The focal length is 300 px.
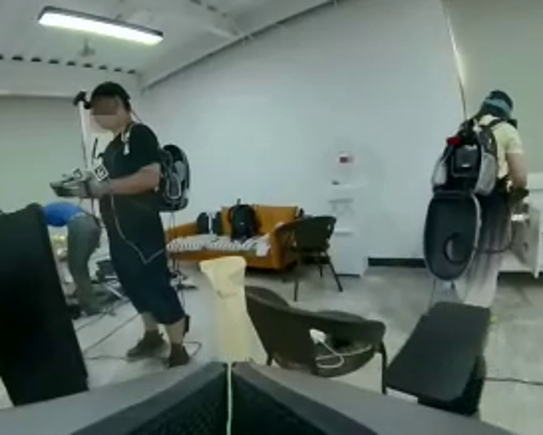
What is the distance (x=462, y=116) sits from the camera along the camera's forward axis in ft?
7.783

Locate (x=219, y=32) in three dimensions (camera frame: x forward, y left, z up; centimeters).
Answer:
(292.9, 53.0, 202.9)

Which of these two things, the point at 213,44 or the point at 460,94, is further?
the point at 213,44

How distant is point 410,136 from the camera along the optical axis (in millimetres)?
2615

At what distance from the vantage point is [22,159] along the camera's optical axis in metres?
2.930

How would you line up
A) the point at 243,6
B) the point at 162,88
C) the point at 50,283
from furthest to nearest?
the point at 162,88 > the point at 243,6 > the point at 50,283

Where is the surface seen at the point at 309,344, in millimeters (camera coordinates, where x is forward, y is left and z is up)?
(900, -122, -397)

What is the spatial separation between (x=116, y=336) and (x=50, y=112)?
308.5 centimetres

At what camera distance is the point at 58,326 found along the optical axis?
109.8 cm

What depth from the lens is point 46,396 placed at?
1019 millimetres

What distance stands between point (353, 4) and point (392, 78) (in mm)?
864

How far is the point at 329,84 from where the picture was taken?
2877mm

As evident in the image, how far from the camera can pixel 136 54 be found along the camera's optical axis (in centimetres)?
344.3

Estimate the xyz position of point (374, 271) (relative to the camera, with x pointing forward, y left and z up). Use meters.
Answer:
(2.823, -0.997, -0.514)

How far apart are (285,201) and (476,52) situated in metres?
2.383

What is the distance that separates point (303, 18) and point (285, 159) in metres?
1.548

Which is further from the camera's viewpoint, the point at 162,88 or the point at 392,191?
the point at 162,88

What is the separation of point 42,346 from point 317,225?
2.005m

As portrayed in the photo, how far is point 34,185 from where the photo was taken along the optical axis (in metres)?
3.060

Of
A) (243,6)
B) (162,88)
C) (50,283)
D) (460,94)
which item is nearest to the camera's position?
(50,283)

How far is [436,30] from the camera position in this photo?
2309 millimetres

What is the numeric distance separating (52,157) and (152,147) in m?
2.925
